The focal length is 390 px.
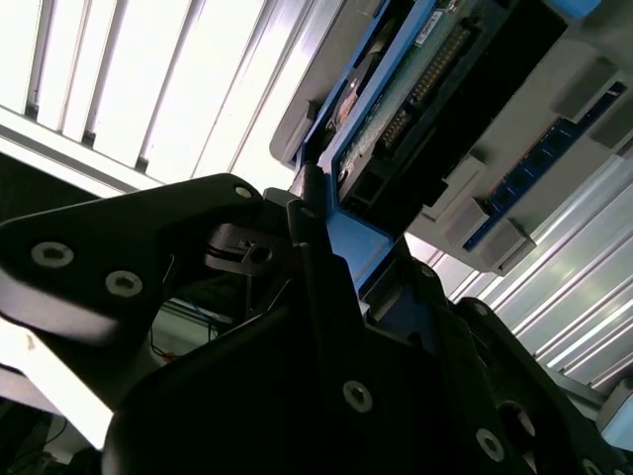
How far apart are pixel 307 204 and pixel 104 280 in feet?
0.21

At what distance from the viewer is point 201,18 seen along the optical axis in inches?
9.32

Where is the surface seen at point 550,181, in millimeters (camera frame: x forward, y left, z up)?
(277, -168, 38)

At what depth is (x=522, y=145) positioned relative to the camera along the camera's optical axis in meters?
0.26

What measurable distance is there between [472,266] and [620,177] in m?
0.12

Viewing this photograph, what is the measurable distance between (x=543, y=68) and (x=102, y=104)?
288 mm

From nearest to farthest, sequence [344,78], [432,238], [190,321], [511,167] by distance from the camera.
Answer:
[344,78], [511,167], [432,238], [190,321]

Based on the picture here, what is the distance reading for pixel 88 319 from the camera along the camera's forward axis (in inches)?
2.48

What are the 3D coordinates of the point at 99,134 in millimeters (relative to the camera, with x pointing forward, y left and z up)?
(278, 154, 72)

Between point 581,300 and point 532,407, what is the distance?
0.31m

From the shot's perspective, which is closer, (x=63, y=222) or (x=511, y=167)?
(x=63, y=222)

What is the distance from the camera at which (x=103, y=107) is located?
0.27 metres

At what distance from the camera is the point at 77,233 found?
72 mm

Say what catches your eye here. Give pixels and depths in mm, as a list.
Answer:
- disk (396, 109): 110 mm

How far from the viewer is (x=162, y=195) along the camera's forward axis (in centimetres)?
9.2

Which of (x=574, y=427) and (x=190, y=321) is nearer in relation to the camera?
(x=574, y=427)

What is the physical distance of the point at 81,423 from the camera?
0.07m

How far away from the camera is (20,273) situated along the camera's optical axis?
6.2 centimetres
